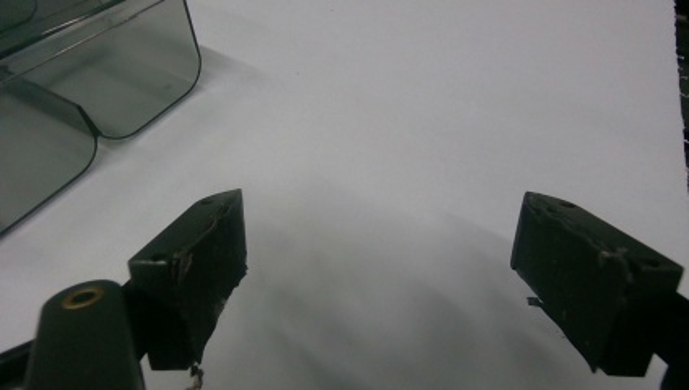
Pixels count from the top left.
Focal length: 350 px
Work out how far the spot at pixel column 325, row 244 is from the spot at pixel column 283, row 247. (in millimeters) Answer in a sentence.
The distance separating the spot at pixel column 325, row 244 and the spot at pixel column 283, row 247 is roughly 15 mm.
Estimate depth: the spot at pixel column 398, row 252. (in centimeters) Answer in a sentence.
From where the picture was taken, the spot at pixel column 398, row 252 is about 13.0 cm away.
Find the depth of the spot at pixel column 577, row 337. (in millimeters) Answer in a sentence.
The spot at pixel column 577, row 337 lies at roughly 73 mm from the camera.
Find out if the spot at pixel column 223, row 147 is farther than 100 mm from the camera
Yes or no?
Yes
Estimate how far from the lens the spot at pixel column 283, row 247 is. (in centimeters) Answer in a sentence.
The depth of the spot at pixel column 283, row 247 is 12.9 cm.
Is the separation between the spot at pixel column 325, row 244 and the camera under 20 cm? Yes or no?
Yes
